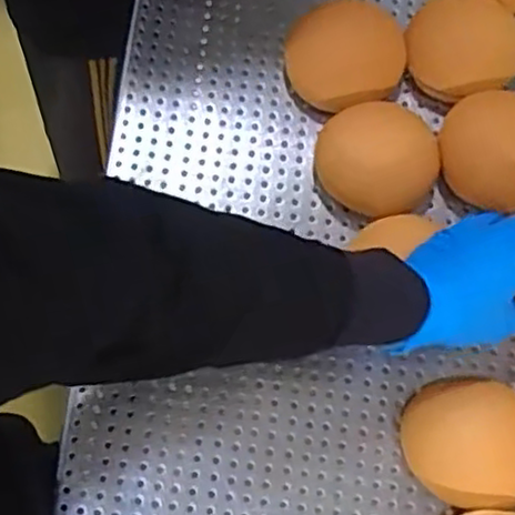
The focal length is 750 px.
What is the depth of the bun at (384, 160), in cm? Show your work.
Edges: (313, 162), (440, 162)
Physical span ≈ 10.6 cm
Span in pixels = 440 - 313 = 127 px
Distance from the camera = focal length × physical span / span in pixels = 750 × 10.6 / 127 = 62.6 cm
